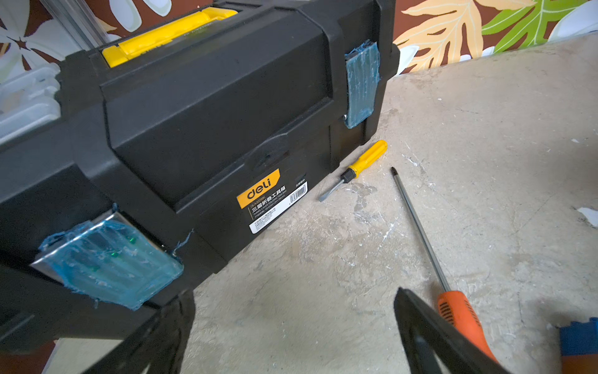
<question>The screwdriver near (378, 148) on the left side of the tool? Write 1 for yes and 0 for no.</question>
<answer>0</answer>
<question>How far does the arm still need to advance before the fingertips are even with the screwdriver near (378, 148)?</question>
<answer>8.6 in</answer>
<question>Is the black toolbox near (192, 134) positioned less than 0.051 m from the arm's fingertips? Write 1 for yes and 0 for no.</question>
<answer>0</answer>
